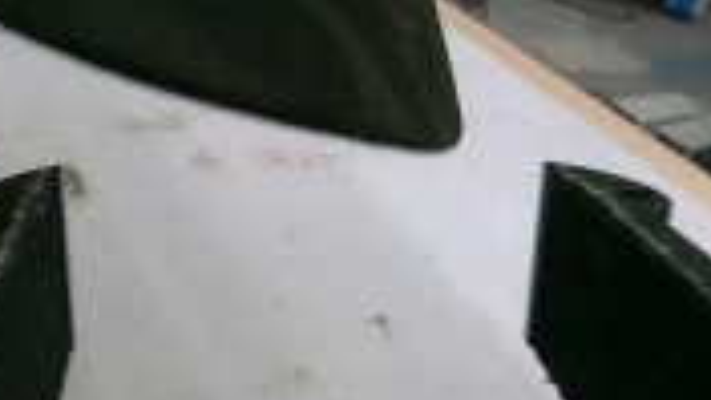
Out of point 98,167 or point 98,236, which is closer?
point 98,236

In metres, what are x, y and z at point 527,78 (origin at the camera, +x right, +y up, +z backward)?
(0.112, 0.082, -0.619)

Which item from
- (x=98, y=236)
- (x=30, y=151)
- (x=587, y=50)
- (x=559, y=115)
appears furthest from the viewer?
(x=587, y=50)

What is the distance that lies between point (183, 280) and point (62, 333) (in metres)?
0.256

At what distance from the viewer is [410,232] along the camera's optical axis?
430mm

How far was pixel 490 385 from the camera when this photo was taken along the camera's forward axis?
359 mm

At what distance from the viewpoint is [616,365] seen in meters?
0.099

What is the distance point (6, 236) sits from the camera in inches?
3.35

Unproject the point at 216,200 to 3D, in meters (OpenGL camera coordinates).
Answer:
(-0.067, 0.000, -0.411)

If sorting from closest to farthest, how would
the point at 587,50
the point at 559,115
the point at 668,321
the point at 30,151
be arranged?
1. the point at 668,321
2. the point at 30,151
3. the point at 559,115
4. the point at 587,50

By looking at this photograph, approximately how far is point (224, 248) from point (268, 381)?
0.077m

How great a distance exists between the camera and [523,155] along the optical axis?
522 mm

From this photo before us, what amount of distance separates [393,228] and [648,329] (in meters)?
0.338

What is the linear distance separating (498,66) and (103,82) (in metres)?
0.280

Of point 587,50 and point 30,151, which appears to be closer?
point 30,151

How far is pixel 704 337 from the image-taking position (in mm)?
84

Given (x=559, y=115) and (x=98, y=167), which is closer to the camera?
(x=98, y=167)

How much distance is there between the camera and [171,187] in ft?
1.345

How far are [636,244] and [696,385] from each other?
0.015m

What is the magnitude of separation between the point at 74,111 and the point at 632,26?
2.621m

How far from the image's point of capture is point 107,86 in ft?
1.541

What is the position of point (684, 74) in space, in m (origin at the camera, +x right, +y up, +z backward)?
(0.886, 0.346, -2.583)

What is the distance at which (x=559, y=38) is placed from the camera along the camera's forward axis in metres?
2.601
